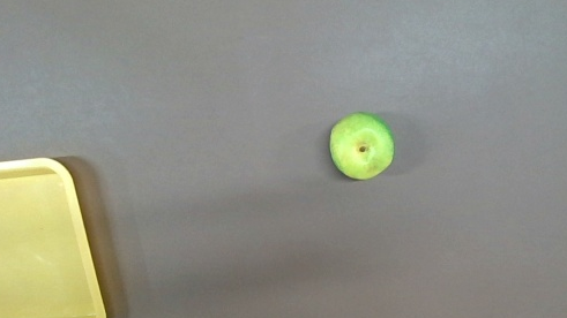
The apple is the goal: which vertical direction on screen gets the tray @ (36, 293) there?
1: down 2: up

2

Is the tray @ (36, 293) found to the left or right of the apple in this wrist-cam image?
1: right 2: left

2

width of the apple more than 4.6 cm?
1: Yes 2: No

1

